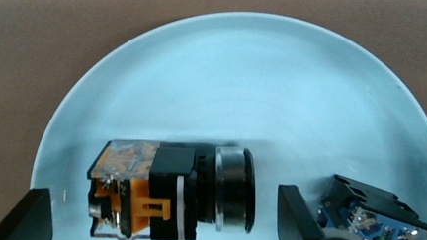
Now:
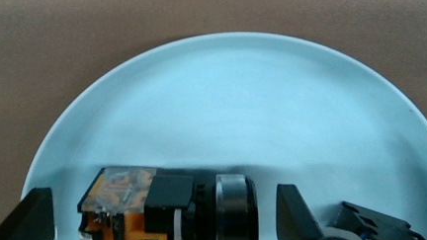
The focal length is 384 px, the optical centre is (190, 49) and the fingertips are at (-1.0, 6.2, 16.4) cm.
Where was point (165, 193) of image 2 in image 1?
[169, 163]
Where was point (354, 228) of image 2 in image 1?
[345, 197]
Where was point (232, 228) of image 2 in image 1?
[231, 196]
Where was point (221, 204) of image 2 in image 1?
[221, 174]
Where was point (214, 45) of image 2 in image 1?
[217, 25]
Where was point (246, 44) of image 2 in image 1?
[247, 24]
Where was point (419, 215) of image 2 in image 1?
[406, 188]
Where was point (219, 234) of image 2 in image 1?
[219, 200]
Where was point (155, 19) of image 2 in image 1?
[160, 0]
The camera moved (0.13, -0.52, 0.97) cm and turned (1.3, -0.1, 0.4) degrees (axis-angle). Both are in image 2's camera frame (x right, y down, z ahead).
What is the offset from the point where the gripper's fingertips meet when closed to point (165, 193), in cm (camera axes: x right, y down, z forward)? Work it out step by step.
Same point in image 1: (169, 163)
Lens distortion: small
With the camera's turn undone = (169, 163) rotated by (-1.3, 0.1, -0.4) degrees = (170, 173)
Disparity in y = 173 − 193 = -20 px
Pixels from centre = 173 − 49 = 124 px
Depth = (focal length × move down − pixels from centre × move ahead) / disparity = (384 × (-0.52) − 124 × 0.97) / (-20) = (-199.68 − 120.28) / (-20) = -319.96 / (-20) = 16.0 cm
Right of the camera = (x − centre x) × depth / focal length = (165 − 190) × 16.0 / 384 = -1.0 cm
Down from the camera = (y − centre y) × depth / focal length = (193 − 49) × 16.0 / 384 = 6.0 cm
Offset = (right, down, depth) − fingertips = (-1.0, 6.0, 16.0) − (-1.0, 6.2, 16.4) = (0.0, -0.2, -0.4) cm
If I closed now, would that point be between the fingertips? yes
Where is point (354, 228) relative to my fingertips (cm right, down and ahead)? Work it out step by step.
Same point in image 1: (345, 197)
Lens distortion: small
With the camera's turn undone = (345, 197) rotated by (-1.3, 0.1, -0.4) degrees = (348, 206)
Disparity in y = 206 − 228 = -22 px
Pixels from centre = 206 − 49 = 157 px
Depth = (focal length × move down − pixels from centre × move ahead) / disparity = (384 × (-0.52) − 157 × 0.97) / (-22) = (-199.68 − 152.29) / (-22) = -351.97 / (-22) = 16.0 cm
Right of the camera = (x − centre x) × depth / focal length = (354 − 190) × 16.0 / 384 = 6.8 cm
Down from the camera = (y − centre y) × depth / focal length = (228 − 49) × 16.0 / 384 = 7.5 cm
Offset = (right, down, depth) − fingertips = (6.8, 7.5, 16.0) − (-1.0, 6.2, 16.4) = (7.8, 1.3, -0.4) cm
If I closed now, would that point be between the fingertips? no
